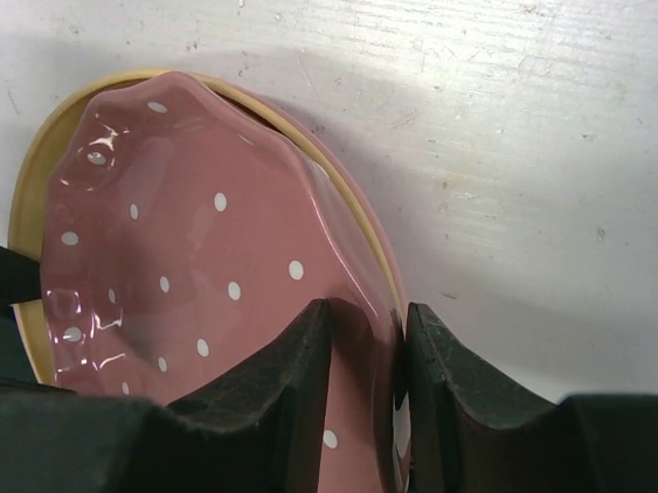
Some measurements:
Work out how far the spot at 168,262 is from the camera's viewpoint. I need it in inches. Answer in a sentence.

Seen from the camera, the spot at 168,262 lies at a depth of 8.1 inches.

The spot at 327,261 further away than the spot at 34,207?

No.

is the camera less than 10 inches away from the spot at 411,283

Yes.

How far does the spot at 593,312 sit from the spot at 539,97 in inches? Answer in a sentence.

The actual distance between the spot at 539,97 and the spot at 593,312 is close to 3.0 inches.

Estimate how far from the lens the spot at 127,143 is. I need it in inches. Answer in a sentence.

From where the picture was taken, the spot at 127,143 is about 8.0 inches away.

